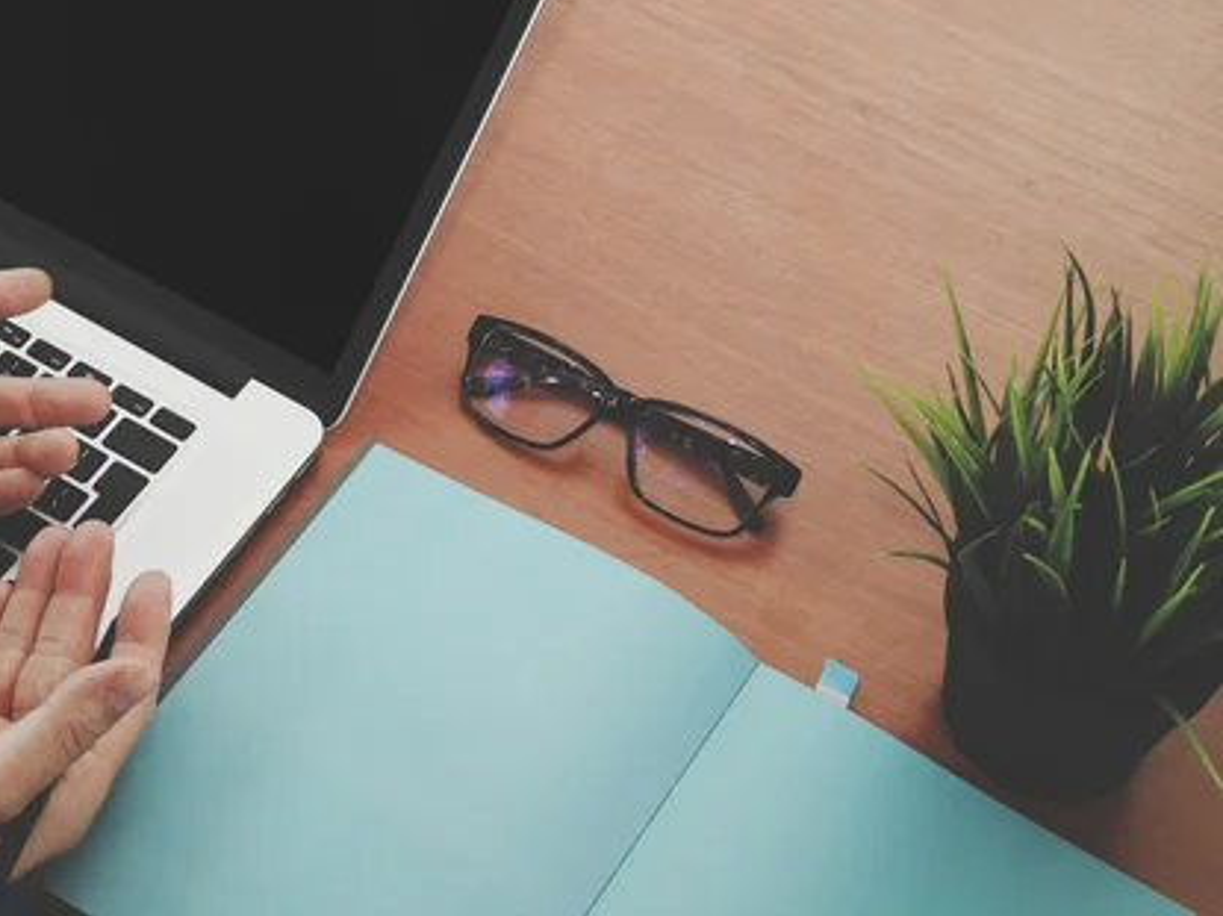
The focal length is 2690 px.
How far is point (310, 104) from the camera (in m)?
1.07
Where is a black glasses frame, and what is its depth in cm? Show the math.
Pixel: (649, 419)
Edge pixels: (470, 346), (791, 496)
Size in the image = √((791 - 470)² + (496 - 346)²) = 354 px
Actual size ≈ 14.5 cm
Depth = focal length × actual size / size in the image = 2690 × 14.5 / 354 = 110.2 cm
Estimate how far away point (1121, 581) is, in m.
0.92
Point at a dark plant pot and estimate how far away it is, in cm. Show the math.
Pixel: (1041, 720)
Edge pixels: (947, 673), (1139, 764)
Size in the image = √((1139 - 947)² + (764 - 673)²) = 212 px
Actual size ≈ 7.8 cm
Depth = focal length × actual size / size in the image = 2690 × 7.8 / 212 = 99.0 cm
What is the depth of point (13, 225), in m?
1.12
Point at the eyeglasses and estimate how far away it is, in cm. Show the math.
Pixel: (658, 431)
Edge pixels: (470, 354), (791, 496)
Size in the image = √((791 - 470)² + (496 - 354)²) = 351 px
Actual size ≈ 14.4 cm
Depth = focal length × actual size / size in the image = 2690 × 14.4 / 351 = 110.4 cm
